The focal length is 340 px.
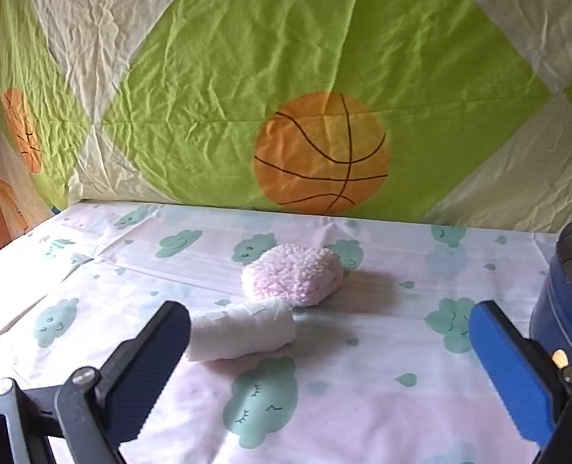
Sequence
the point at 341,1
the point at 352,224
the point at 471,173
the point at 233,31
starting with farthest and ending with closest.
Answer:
1. the point at 352,224
2. the point at 471,173
3. the point at 233,31
4. the point at 341,1

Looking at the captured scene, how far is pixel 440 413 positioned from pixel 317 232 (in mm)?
245

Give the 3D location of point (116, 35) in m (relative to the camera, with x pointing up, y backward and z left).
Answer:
(0.238, -0.332, 0.223)

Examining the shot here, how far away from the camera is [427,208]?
0.359m

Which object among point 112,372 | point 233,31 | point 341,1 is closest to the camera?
point 112,372

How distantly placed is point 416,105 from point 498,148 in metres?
0.103

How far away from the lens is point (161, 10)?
302mm

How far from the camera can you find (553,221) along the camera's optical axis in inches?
12.40

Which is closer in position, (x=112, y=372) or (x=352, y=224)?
(x=112, y=372)

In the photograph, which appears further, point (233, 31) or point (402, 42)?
point (233, 31)

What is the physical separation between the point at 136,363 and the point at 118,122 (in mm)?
406

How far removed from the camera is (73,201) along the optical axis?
0.524 metres

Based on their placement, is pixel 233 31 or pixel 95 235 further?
pixel 95 235

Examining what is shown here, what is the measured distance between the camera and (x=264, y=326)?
0.217 m

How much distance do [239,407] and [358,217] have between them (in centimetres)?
26.5

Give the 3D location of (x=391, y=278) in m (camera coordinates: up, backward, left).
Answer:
(-0.043, -0.292, -0.095)

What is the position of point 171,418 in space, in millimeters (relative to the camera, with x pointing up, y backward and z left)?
(-116, -177, 74)

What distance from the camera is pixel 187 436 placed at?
0.545 feet

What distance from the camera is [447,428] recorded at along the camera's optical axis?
153 mm

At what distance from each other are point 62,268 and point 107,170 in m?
0.174

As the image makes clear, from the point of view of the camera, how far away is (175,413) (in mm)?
181

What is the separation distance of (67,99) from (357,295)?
481 mm

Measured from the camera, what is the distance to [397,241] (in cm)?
34.3
